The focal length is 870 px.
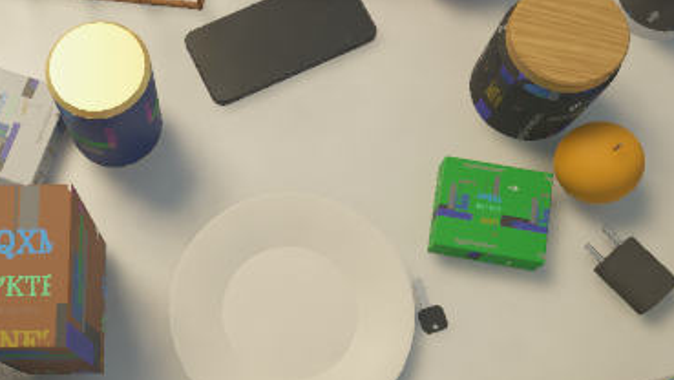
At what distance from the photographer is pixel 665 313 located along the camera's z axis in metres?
0.69

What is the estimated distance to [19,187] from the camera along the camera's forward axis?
1.660ft

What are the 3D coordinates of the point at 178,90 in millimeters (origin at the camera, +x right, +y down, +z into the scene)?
(-130, -81, 700)

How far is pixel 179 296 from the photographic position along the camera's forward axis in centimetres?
63.1

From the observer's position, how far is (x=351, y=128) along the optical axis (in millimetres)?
706

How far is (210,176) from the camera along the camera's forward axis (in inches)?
26.80

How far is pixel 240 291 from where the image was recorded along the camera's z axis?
0.65 meters

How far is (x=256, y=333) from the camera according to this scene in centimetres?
64.3

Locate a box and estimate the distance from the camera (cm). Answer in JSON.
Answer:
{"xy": [10, 130], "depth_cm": 64.4}

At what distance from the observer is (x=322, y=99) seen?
28.00 inches

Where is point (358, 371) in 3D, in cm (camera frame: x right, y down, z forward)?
(1.4, 13.2, 63.7)
